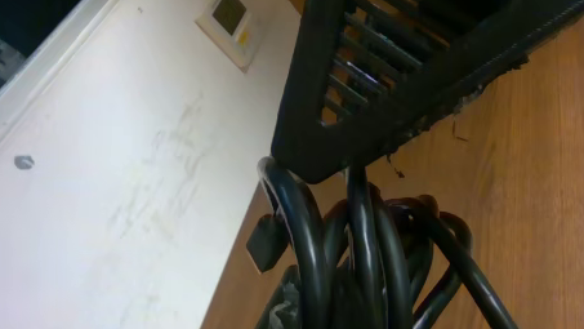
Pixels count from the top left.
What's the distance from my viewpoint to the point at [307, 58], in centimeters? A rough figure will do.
About 10 cm
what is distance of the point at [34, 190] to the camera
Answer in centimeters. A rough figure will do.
About 52 cm
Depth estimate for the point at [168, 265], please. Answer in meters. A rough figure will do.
About 0.63 m
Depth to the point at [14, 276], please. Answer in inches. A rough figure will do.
About 19 in
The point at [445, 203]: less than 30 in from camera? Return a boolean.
True
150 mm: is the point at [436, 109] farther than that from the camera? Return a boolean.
False
